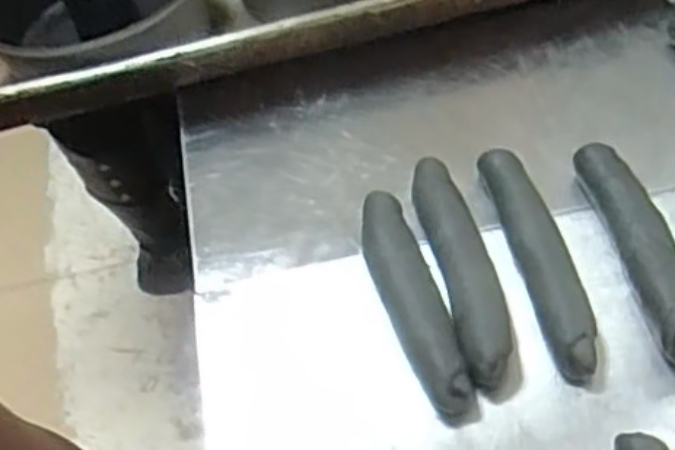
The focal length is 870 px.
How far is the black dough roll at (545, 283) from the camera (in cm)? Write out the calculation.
Edge pixels: (498, 149), (592, 383)
Real size ≈ 14.4 cm
Size in pixels = √((592 − 498)² + (383 − 149)²) = 252 px
Depth = focal length × real size / size in pixels = 870 × 14.4 / 252 = 49.7 cm
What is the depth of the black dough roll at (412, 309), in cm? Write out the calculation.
Edge pixels: (366, 196), (466, 421)
Real size ≈ 13.8 cm
Size in pixels = √((466 − 366)² + (421 − 196)²) = 246 px
Depth = focal length × real size / size in pixels = 870 × 13.8 / 246 = 48.8 cm
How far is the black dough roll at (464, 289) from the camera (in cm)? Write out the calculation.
Edge pixels: (428, 157), (502, 387)
Real size ≈ 13.8 cm
Size in pixels = √((502 − 428)² + (387 − 157)²) = 242 px
Depth = focal length × real size / size in pixels = 870 × 13.8 / 242 = 49.6 cm
